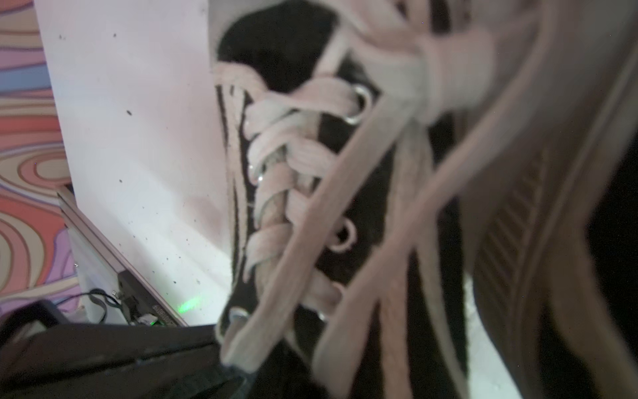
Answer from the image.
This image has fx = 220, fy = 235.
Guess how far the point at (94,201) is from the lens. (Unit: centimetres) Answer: about 30 centimetres
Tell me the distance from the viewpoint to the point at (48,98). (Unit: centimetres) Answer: about 32 centimetres
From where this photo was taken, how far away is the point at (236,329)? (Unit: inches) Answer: about 3 inches
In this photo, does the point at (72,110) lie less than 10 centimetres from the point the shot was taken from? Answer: no
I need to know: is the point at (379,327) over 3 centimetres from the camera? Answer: yes
